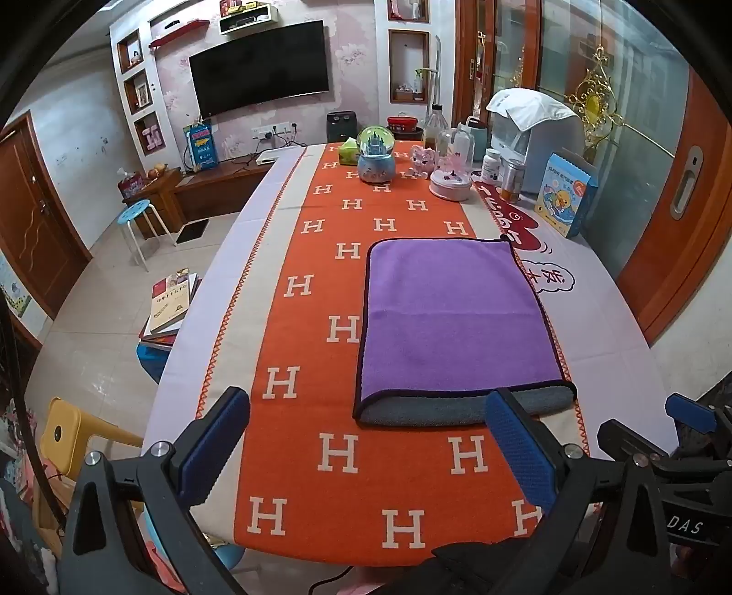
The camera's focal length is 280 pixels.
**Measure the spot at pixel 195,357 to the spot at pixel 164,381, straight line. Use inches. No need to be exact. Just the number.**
3

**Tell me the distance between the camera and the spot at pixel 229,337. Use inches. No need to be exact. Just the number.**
16

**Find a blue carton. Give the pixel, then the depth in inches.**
565,195, 20 in

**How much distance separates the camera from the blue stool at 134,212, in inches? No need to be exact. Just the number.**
59

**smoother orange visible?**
No

